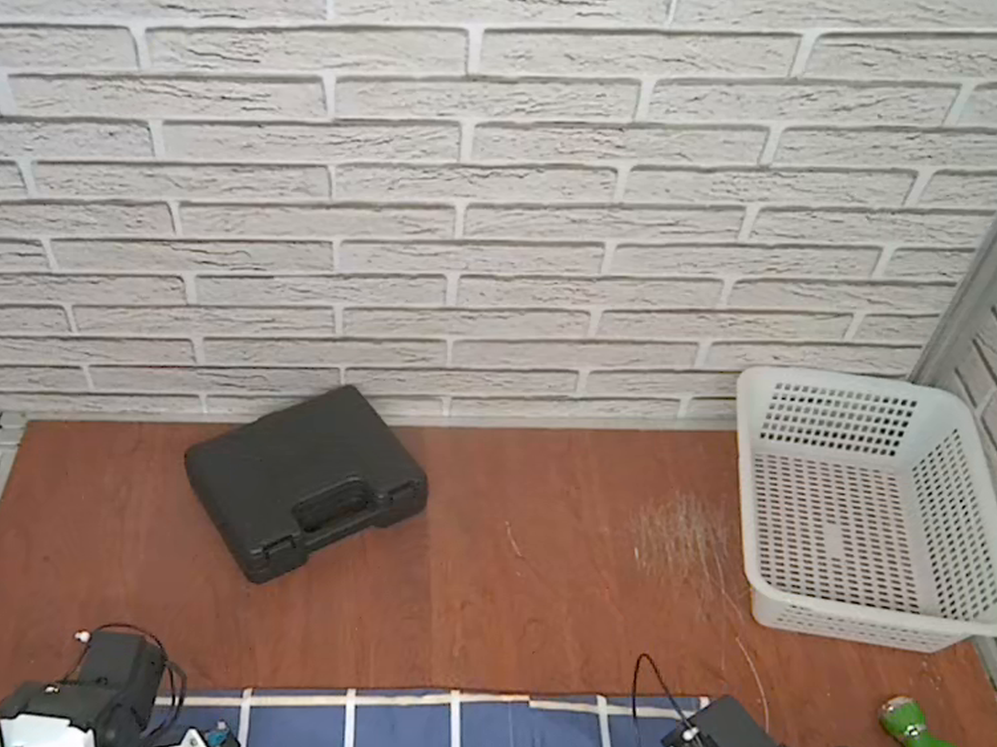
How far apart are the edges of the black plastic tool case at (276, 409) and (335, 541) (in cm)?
19.4
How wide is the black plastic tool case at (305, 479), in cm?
24.8
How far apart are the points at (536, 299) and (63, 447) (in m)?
0.616
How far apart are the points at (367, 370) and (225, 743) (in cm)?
55.3
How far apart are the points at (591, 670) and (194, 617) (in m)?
0.431
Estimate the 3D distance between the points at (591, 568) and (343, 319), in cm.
41.5
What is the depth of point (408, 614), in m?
1.058
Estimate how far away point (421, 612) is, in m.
1.059
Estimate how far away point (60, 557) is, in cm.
110.3
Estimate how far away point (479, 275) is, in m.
1.102
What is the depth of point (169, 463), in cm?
118.6
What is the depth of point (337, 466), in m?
1.136
